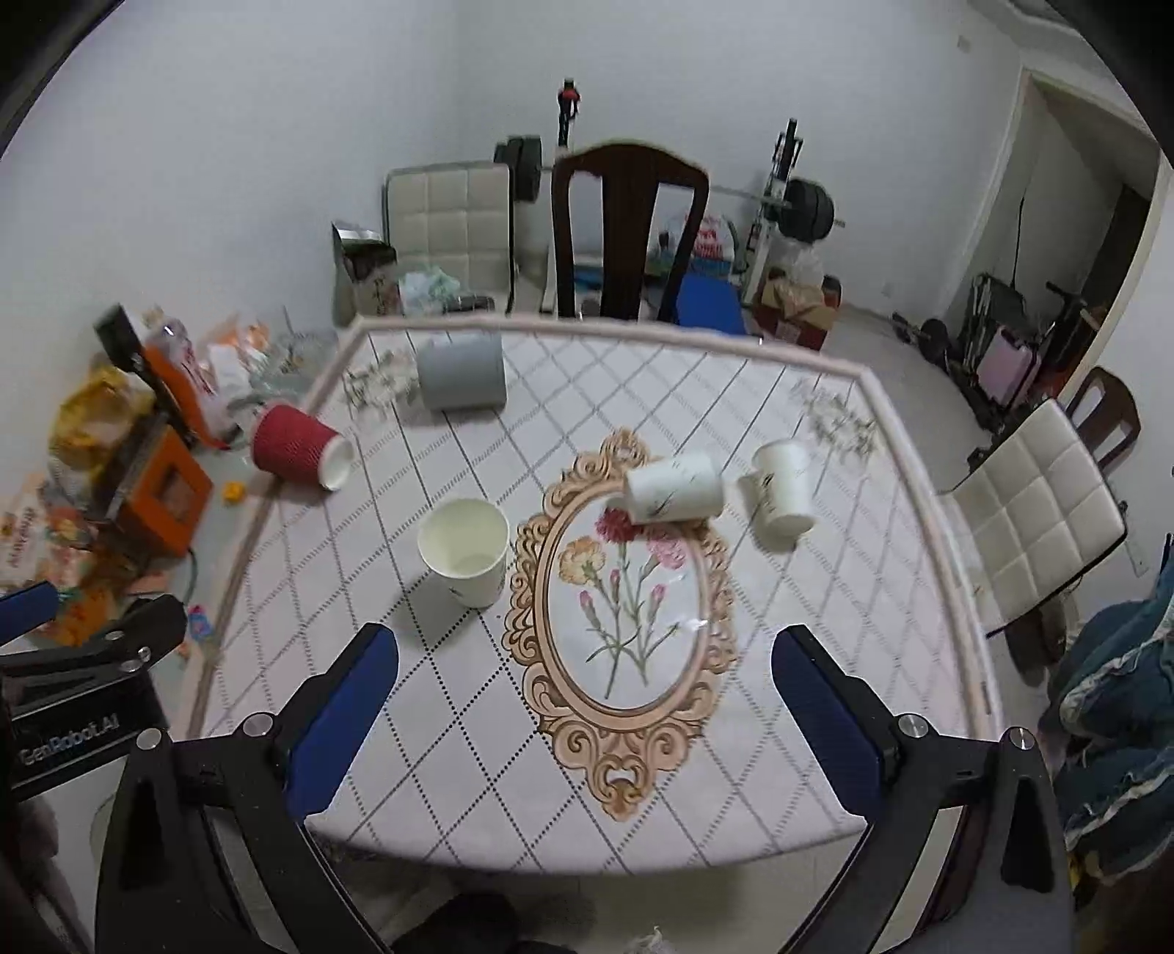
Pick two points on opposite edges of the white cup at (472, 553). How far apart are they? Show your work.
Actual size ≈ 7.1 cm
Endpoints: (420, 553), (506, 553)
Size in pixels = 506 - 420 = 86 px
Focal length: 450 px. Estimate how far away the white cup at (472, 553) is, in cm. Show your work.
Depth = focal length * actual size / size in pixels = 450 * 7.1 / 86 = 37.2 cm
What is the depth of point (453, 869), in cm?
26.9
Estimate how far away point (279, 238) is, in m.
0.690
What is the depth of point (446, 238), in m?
1.195
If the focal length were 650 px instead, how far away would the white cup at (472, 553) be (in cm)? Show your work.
Depth = focal length * actual size / size in pixels = 650 * 7.1 / 86 = 53.7 cm
